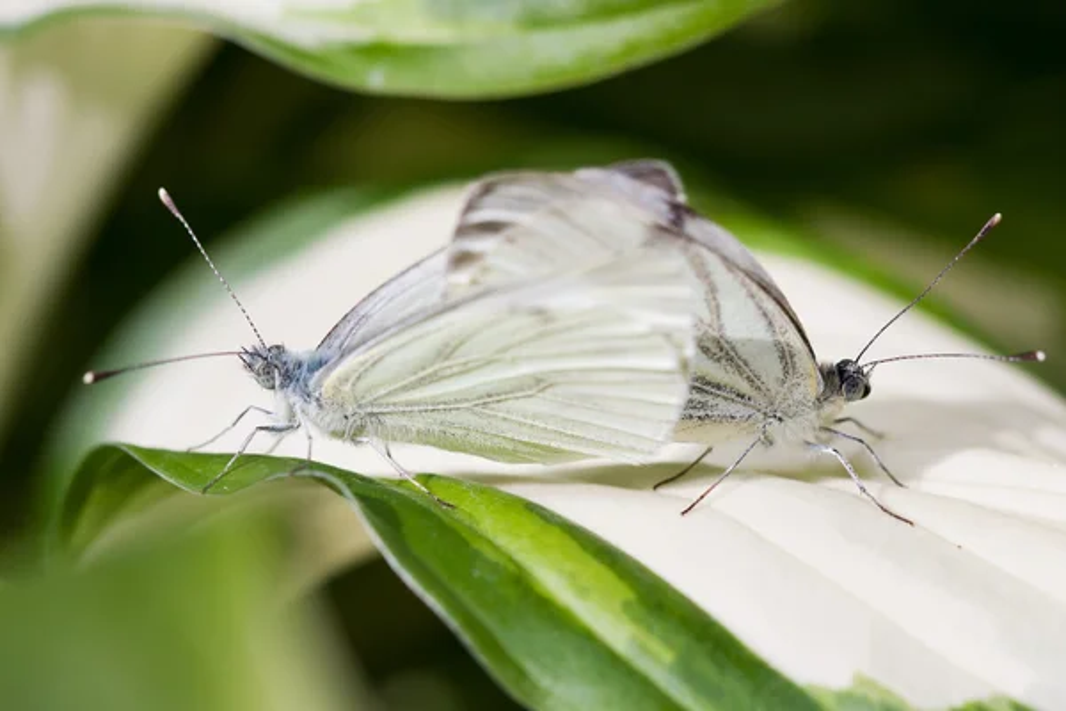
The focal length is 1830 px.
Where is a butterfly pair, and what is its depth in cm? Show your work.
Pixel: (569, 338)
Edge pixels: (93, 374), (988, 224)
Size in pixels = sqrt((988 - 93)^2 + (374 - 224)^2) = 907 px
True size: about 4.9 cm
Distance = focal length * true size / size in pixels = 1830 * 4.9 / 907 = 9.9 cm
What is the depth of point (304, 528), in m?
0.106
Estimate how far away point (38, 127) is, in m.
0.122
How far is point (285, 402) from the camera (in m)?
0.103
